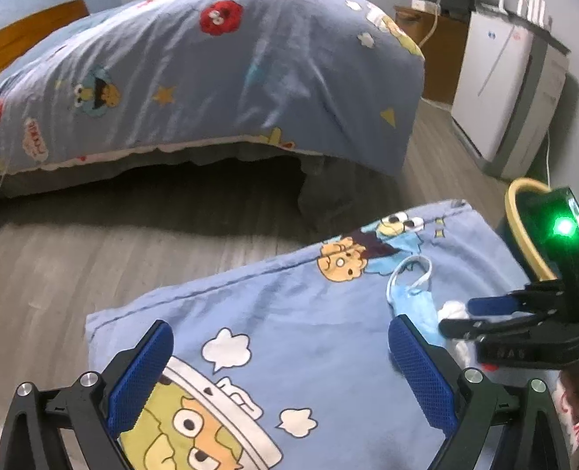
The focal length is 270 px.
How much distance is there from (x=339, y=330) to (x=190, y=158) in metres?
0.503

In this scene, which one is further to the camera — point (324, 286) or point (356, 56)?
point (356, 56)

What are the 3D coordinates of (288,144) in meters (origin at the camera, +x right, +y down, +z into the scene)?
(-0.002, -0.160, 0.459)

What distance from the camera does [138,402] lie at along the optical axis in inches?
2.71

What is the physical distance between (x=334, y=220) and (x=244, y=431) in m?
0.514

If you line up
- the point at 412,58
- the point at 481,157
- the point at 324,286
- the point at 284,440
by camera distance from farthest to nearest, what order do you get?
the point at 481,157 > the point at 412,58 > the point at 324,286 > the point at 284,440

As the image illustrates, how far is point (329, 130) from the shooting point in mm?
440

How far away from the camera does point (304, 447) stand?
17.0cm

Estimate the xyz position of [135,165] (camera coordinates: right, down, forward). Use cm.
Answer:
(-39.2, -18.4, 59.5)

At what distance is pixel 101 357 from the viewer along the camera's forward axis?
208 mm

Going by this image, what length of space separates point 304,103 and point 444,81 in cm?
119.2

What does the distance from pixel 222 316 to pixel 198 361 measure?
5.0 centimetres

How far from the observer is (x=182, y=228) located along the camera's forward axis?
627 mm

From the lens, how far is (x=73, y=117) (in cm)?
45.1

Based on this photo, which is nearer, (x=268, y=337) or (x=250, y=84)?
(x=268, y=337)

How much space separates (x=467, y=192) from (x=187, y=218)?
2.702ft

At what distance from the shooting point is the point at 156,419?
178 mm

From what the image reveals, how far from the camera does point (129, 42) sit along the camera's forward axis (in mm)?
359

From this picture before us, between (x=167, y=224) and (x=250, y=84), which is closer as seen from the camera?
(x=250, y=84)

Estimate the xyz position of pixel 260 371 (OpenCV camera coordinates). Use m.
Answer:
(-0.025, 0.120, 0.214)

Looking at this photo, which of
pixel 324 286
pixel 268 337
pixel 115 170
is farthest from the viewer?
pixel 115 170

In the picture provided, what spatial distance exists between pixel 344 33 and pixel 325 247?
1.137ft

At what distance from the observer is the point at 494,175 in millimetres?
764
